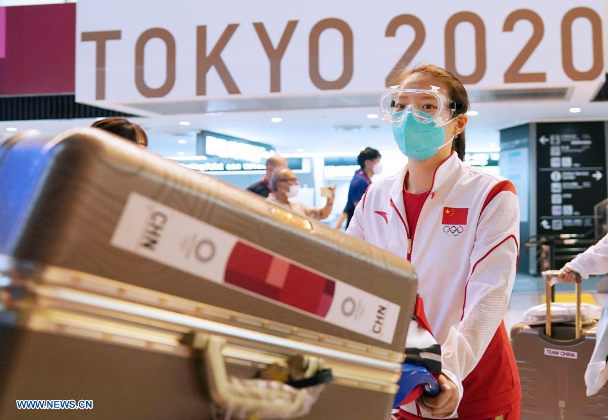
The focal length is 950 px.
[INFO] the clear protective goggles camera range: 2.13 m
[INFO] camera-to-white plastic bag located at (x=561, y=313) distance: 3.87 m
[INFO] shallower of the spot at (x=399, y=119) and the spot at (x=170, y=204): the spot at (x=170, y=204)
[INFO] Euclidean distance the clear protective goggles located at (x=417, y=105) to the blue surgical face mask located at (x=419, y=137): 0.07 m
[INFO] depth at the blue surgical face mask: 2.15 m
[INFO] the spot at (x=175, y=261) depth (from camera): 1.24 m
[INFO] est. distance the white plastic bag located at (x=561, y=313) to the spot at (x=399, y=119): 1.99 m
